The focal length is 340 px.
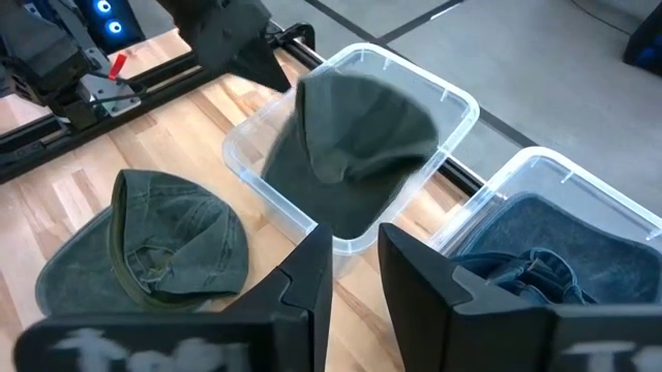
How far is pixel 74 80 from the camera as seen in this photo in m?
0.468

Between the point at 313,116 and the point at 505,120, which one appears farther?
the point at 505,120

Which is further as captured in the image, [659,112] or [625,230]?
[659,112]

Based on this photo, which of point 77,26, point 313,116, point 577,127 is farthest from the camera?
point 577,127

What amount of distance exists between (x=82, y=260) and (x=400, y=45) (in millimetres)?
1957

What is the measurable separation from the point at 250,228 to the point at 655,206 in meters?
1.753

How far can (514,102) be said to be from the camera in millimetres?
1718

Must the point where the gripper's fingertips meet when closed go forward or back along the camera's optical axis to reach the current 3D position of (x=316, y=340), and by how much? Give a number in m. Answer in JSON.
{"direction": "back", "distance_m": 0.045}

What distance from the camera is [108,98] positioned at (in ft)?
1.762

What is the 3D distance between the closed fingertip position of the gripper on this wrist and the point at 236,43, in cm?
22.9

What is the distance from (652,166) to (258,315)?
2.077 metres

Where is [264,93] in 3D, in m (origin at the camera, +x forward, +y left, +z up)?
(0.603, 0.118, 0.167)

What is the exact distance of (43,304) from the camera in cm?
36.2

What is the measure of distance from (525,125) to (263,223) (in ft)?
5.297

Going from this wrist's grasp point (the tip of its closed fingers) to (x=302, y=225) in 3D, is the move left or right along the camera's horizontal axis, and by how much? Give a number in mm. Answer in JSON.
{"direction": "left", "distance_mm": 36}

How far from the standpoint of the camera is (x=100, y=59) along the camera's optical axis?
59.7 centimetres

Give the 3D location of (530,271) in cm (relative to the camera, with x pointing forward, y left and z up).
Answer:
(30.9, -18.6, -7.9)

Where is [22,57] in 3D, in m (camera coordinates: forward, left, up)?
(0.395, 0.365, 0.154)

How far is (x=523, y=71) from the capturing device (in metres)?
1.848

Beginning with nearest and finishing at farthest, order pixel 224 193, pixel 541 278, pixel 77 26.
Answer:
pixel 541 278, pixel 224 193, pixel 77 26

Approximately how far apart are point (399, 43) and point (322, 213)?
184.6cm

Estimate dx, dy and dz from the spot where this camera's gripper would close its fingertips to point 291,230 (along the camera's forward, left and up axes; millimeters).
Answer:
(339, 62, -41)

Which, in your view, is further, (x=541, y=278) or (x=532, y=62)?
(x=532, y=62)

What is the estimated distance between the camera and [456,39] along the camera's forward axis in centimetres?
200.3

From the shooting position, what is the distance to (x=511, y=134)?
5.316 ft

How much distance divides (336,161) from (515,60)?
1.946 m

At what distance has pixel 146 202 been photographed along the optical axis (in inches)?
16.39
